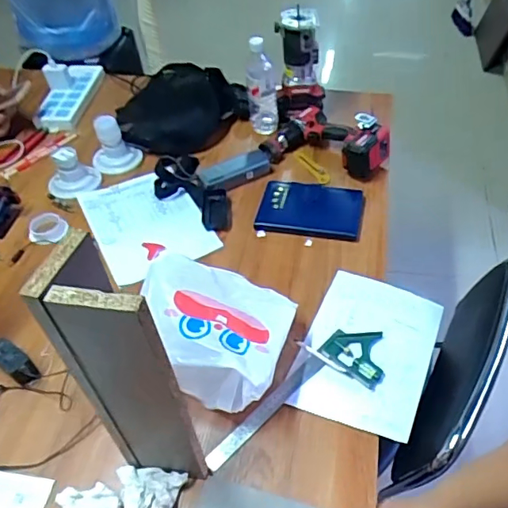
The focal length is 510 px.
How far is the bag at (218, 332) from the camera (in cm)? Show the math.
Endpoints: (140, 290), (285, 340)
Real size ≈ 24.1 cm
Apparent size = √((285 - 140)² + (340 - 290)²) = 153 px
Depth = focal length × real size / apparent size = 510 × 24.1 / 153 = 80.3 cm
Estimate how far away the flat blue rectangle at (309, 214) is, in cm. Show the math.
Endpoints: (259, 203), (363, 215)
Real size ≈ 22.0 cm
Apparent size = √((363 - 259)² + (215 - 203)²) = 105 px
Depth = focal length × real size / apparent size = 510 × 22.0 / 105 = 106.9 cm
